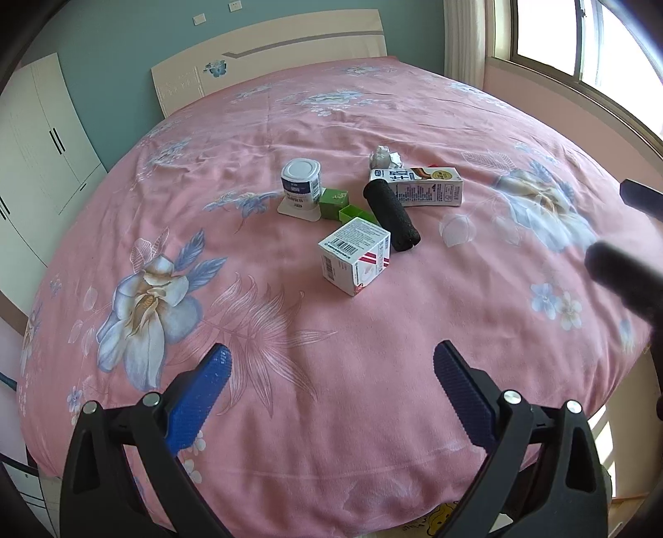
Query: What's the camera depth reading for the white-lidded can seen at x=301, y=182, in metres? Tell me briefly.
Result: Maybe 0.285 metres.
Query: Looking from the camera, how much further away is pixel x=335, y=133 than the small green box seen at x=336, y=202, in metres? Answer in a sentence.
Result: My estimate is 0.180 metres.
Query: In this photo, does the flat white card seen at x=292, y=211 lie less than 0.4 metres from the point the shot was taken from? Return a boolean.
Result: true
